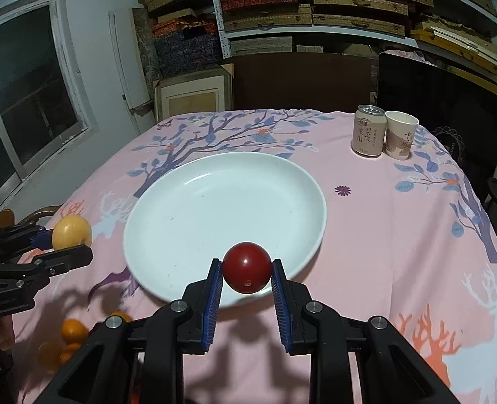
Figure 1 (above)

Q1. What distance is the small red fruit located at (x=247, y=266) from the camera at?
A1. 10.9cm

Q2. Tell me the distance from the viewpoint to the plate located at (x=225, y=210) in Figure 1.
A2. 30.1cm

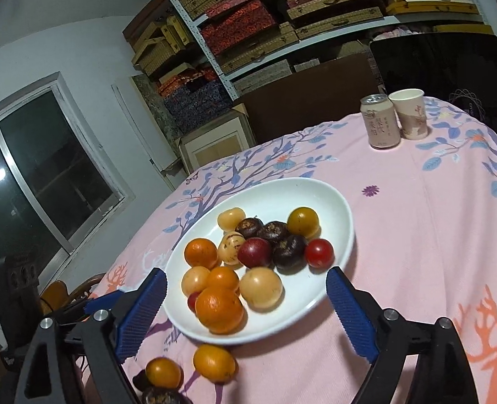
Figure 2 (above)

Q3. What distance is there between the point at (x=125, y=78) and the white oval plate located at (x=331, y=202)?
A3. 180.7cm

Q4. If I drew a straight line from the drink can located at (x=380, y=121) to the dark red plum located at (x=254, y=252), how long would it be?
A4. 30.4cm

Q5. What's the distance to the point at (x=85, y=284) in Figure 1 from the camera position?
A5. 22.8cm

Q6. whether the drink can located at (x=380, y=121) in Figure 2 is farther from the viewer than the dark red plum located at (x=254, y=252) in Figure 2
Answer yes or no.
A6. Yes

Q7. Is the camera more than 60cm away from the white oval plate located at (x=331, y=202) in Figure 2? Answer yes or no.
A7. No

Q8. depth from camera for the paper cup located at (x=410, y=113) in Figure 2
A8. 28.1cm

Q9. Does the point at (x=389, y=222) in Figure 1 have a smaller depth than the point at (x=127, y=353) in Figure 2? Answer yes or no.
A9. No

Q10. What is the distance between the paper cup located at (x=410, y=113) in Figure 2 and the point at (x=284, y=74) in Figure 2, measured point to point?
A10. 109.2cm

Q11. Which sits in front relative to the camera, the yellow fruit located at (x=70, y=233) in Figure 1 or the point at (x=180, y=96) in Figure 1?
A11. The yellow fruit located at (x=70, y=233) in Figure 1

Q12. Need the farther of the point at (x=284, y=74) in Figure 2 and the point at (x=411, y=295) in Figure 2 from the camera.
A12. The point at (x=284, y=74) in Figure 2

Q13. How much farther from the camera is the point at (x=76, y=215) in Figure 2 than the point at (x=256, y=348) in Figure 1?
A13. 92.7cm

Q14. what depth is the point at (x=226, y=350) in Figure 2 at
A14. 16.2cm

